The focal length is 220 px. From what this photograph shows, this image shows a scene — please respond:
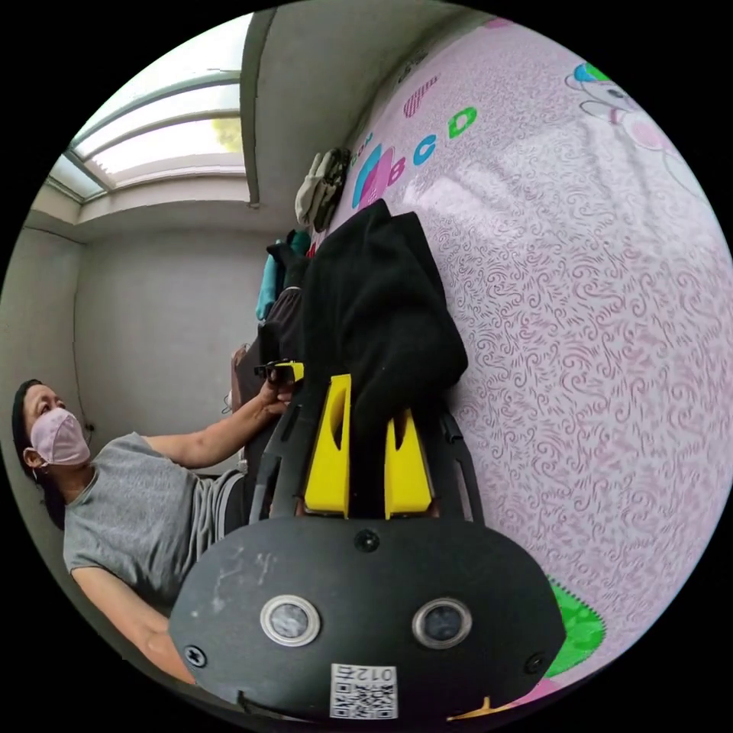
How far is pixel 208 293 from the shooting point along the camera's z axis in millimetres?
1750

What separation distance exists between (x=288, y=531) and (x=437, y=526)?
1.54 inches

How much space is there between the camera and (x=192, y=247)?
153.2 cm

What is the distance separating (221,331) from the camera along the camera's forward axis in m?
1.91

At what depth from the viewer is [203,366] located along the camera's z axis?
1.89 metres

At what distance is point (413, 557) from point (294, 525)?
0.03 metres

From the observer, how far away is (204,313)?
1786mm

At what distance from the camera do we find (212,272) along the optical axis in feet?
5.61

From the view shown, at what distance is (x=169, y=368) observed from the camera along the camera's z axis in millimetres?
1739

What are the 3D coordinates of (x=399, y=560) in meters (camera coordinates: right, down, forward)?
(0.008, 0.044, 0.040)

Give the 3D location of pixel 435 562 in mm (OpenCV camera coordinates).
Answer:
(17, 45, 39)

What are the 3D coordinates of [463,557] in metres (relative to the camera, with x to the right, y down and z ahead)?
(0.025, 0.046, 0.039)

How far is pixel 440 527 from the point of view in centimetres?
4.6

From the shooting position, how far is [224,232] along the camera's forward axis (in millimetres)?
1625
